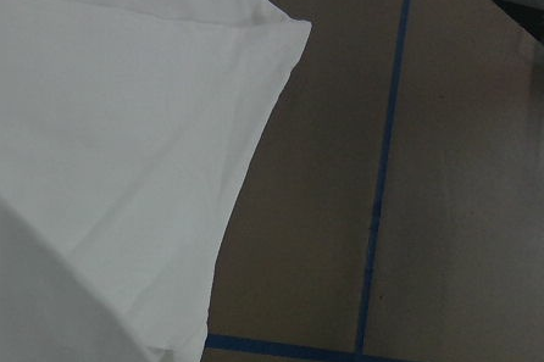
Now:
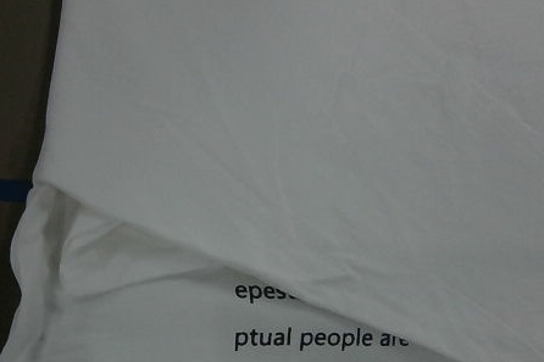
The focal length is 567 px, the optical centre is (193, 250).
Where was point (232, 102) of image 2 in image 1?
out of view
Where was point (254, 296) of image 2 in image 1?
out of view
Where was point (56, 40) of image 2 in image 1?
out of view
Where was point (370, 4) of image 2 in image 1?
out of view
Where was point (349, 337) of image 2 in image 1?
out of view
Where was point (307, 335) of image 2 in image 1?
out of view
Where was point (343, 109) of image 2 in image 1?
out of view
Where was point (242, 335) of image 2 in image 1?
out of view
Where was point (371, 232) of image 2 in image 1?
out of view
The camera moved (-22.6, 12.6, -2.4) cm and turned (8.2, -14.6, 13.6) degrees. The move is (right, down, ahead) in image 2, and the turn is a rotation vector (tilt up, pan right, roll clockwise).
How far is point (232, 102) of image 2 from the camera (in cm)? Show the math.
Match in image 1: out of view, so can't triangulate
Estimated depth: about 29.2 cm
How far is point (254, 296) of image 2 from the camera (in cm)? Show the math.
Match in image 1: out of view, so can't triangulate
Estimated depth: about 27.3 cm
